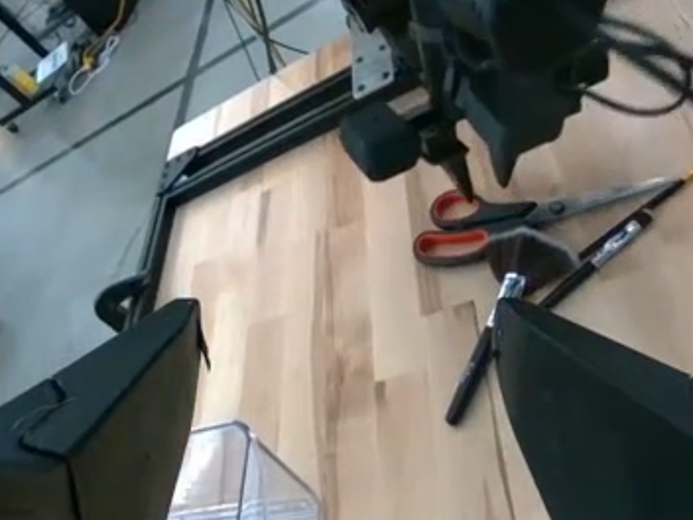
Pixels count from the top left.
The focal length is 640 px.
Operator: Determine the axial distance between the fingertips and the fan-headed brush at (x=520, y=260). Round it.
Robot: 33 cm
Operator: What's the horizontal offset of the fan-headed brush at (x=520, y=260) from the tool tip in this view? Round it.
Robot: Right by 16 cm
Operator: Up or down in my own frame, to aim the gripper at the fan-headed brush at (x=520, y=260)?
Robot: Down
